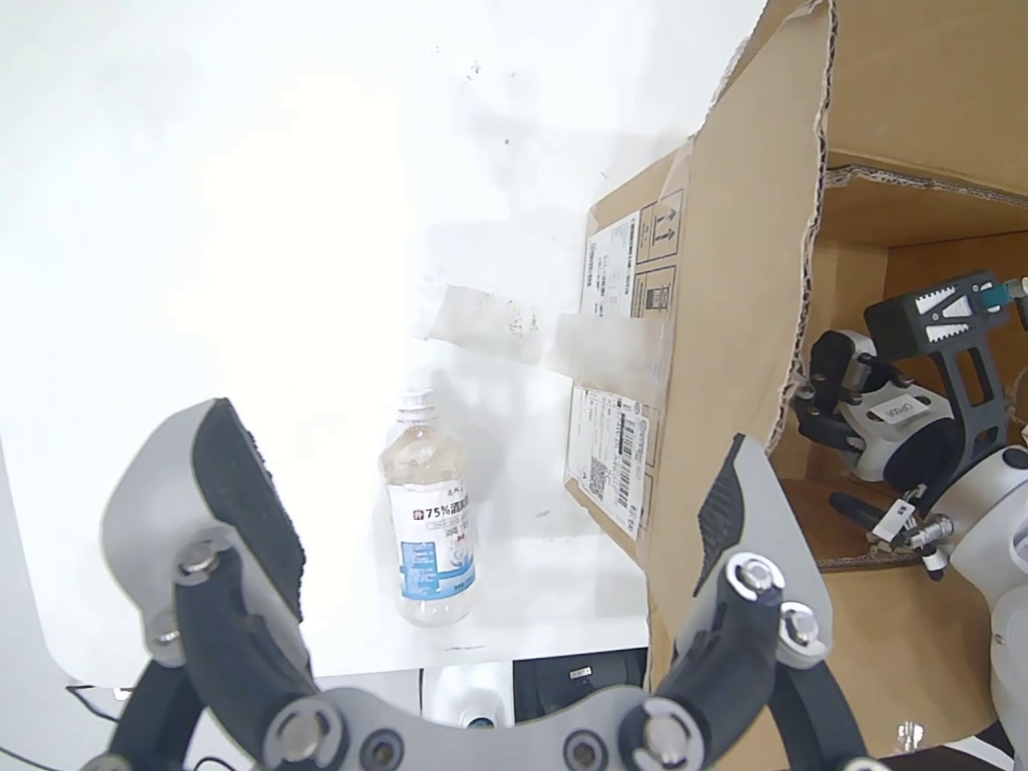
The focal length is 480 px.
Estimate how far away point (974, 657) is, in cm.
29.8
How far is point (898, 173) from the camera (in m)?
0.255
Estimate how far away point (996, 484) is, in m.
0.249
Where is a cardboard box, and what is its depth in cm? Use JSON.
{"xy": [931, 104], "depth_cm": 21.7}
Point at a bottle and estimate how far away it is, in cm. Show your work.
Pixel: (423, 461)
Edge pixels: (411, 389), (444, 625)
Apparent span = √((444 - 411)² + (625 - 389)²) = 238 px
Actual span ≈ 18.3 cm
Distance from the camera = focal length × actual span / apparent span = 480 × 18.3 / 238 = 36.9 cm
